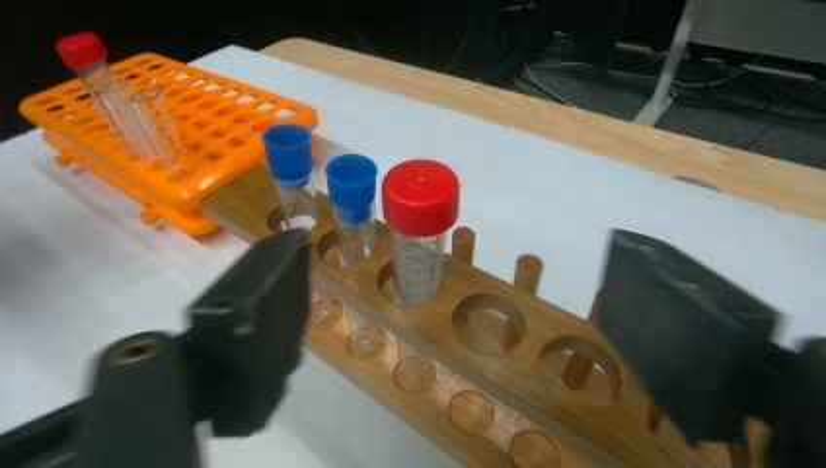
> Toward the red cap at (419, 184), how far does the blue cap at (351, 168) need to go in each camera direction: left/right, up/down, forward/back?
Right by 2.1 centimetres, then down by 0.8 centimetres, then back by 2.5 centimetres
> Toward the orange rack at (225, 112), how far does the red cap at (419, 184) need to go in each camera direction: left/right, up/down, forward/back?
Left by 14.9 centimetres, then up by 8.2 centimetres, then forward by 22.1 centimetres
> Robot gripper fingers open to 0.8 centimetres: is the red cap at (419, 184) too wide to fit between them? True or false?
True
